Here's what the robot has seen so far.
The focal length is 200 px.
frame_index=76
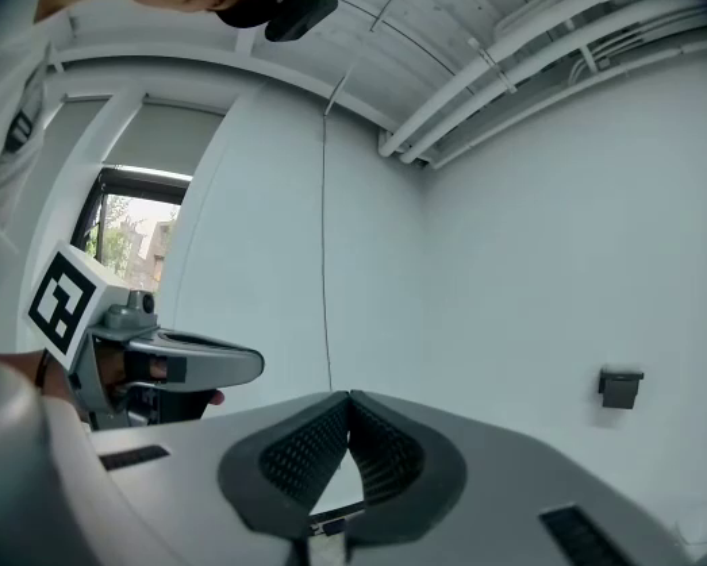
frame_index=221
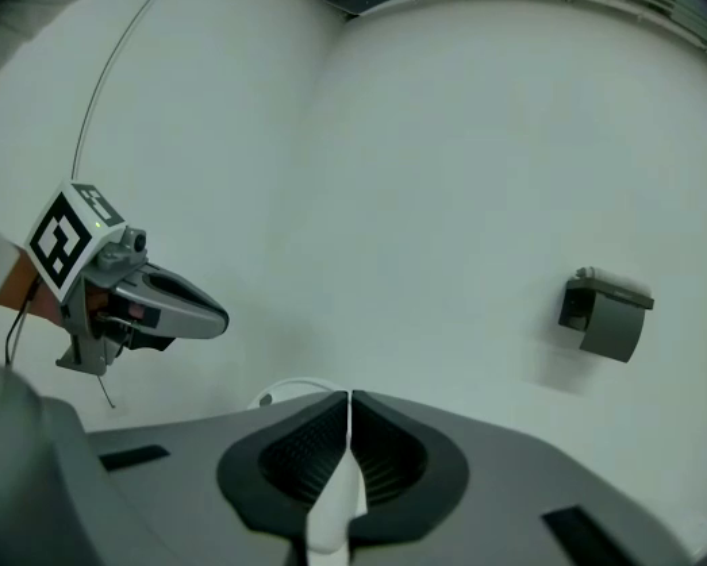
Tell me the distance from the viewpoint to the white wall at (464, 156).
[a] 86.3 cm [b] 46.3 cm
[b]
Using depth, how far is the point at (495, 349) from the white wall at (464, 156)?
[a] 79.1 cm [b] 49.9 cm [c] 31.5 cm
[b]
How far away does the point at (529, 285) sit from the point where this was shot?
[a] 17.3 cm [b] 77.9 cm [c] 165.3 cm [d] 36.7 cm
[d]
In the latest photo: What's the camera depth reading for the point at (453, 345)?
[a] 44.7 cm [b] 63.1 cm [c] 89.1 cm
[a]
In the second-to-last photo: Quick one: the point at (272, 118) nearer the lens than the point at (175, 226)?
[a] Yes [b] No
[b]
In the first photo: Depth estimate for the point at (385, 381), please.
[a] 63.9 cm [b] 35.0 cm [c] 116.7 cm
[c]
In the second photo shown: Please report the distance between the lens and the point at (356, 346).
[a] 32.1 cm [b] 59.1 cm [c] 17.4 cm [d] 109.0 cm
[b]
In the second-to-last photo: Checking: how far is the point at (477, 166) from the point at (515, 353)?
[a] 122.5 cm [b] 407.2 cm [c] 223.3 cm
[a]
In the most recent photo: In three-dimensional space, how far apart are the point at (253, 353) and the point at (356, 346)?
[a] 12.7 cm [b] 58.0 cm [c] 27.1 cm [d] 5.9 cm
[b]
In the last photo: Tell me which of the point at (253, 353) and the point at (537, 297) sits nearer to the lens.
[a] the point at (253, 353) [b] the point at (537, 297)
[b]
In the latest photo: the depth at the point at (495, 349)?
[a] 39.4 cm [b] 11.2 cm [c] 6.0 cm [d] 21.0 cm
[a]
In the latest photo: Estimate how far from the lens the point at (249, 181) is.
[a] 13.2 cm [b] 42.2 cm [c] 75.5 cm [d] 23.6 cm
[c]
